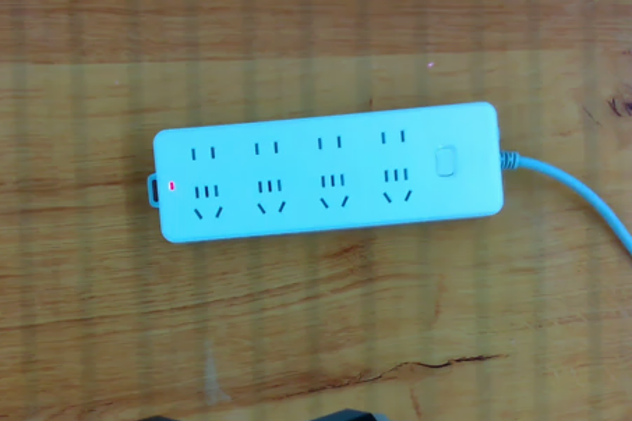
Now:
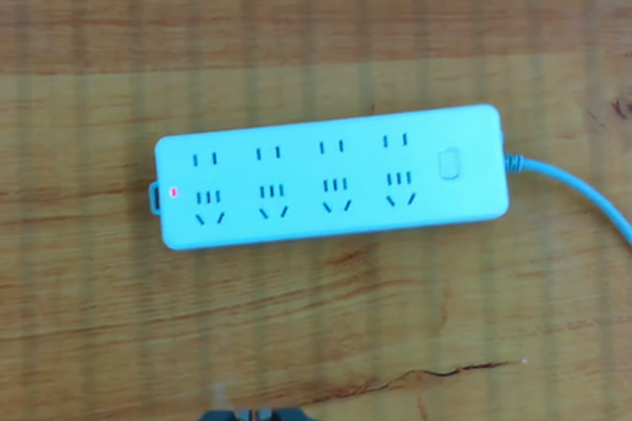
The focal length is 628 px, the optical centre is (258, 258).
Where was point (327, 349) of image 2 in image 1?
[322, 341]
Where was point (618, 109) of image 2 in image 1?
[614, 107]
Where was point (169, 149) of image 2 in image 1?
[167, 143]
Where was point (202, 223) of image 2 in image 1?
[201, 217]
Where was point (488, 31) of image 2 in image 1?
[489, 25]
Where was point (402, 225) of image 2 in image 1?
[398, 221]
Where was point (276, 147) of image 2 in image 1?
[275, 142]
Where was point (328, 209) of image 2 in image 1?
[325, 205]
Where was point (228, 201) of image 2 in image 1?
[226, 195]
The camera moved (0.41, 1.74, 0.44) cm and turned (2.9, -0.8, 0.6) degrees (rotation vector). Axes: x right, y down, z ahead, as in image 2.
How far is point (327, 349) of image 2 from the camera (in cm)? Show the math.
In image 1: (322, 341)
Lens distortion: small
With the camera's turn undone = (322, 341) rotated by (-2.9, 0.8, -0.6) degrees = (332, 373)
Shift in y = 373 − 349 = 24 px
Pixels from centre = 373 − 258 = 115 px
Depth = (focal length × move down − pixels from centre × move ahead) ÷ shift = (628 × 1.74 − 115 × 0.44) ÷ 24 = (1092.72 − 50.6) ÷ 24 = 1042.12 ÷ 24 = 43.4 cm
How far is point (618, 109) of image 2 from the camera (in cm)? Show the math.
In image 1: (614, 107)
Lens distortion: small
With the camera's turn undone = (614, 107) rotated by (-2.9, 0.8, -0.6) degrees = (620, 135)
Shift in y = 135 − 109 = 26 px
Pixels from centre = 135 − 258 = -123 px
Depth = (focal length × move down − pixels from centre × move ahead) ÷ shift = (628 × 1.74 − (-123) × 0.44) ÷ 26 = (1092.72 − (-54.12)) ÷ 26 = 1146.84 ÷ 26 = 44.1 cm
